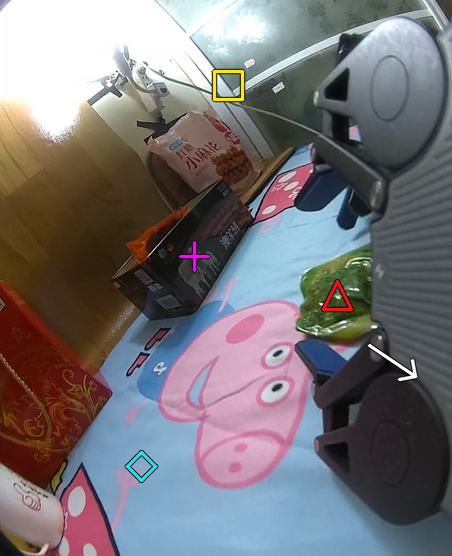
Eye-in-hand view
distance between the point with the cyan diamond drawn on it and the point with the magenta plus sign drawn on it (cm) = 23.8
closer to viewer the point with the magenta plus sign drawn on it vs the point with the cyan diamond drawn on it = point with the cyan diamond drawn on it
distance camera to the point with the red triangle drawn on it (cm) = 15.2
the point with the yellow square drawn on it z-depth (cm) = 66.5
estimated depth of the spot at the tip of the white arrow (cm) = 4.4
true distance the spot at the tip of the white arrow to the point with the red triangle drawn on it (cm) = 11.0
